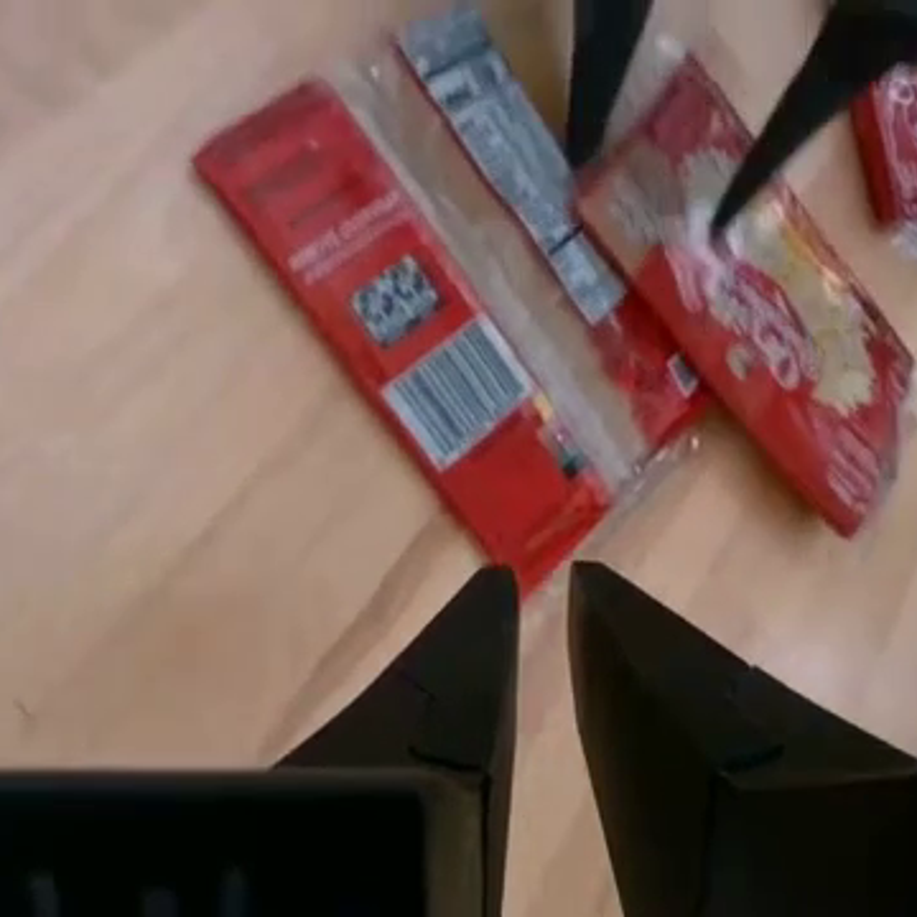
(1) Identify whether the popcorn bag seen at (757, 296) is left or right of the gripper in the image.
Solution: right
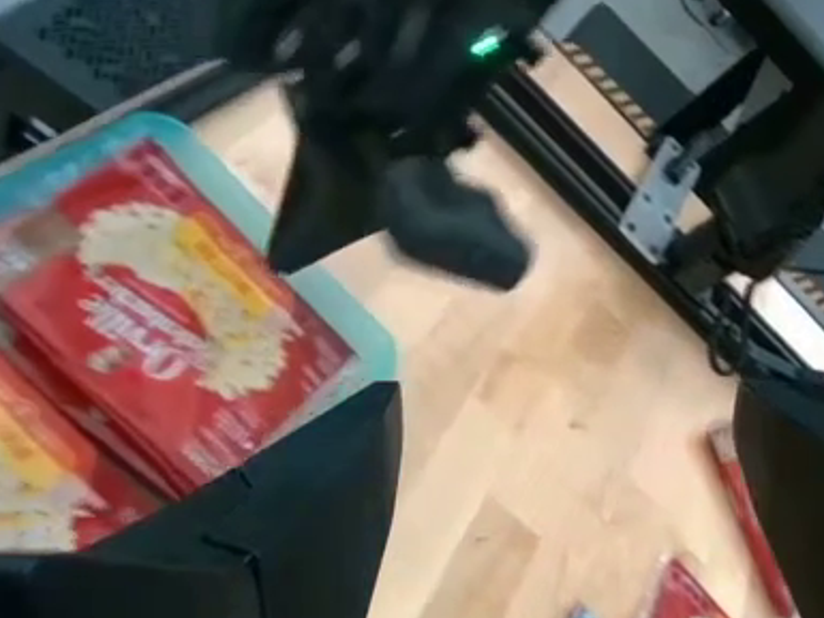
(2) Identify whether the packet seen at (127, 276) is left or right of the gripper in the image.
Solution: left
